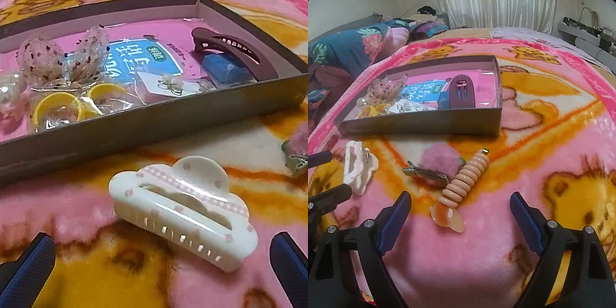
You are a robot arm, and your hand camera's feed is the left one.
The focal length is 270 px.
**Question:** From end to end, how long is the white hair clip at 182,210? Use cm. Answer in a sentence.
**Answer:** It measures roughly 7.0 centimetres.

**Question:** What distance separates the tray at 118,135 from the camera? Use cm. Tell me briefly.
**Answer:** Depth: 16.5 centimetres.

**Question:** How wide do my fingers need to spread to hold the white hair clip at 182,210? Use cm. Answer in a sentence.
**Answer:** I'd say 4.5 centimetres.

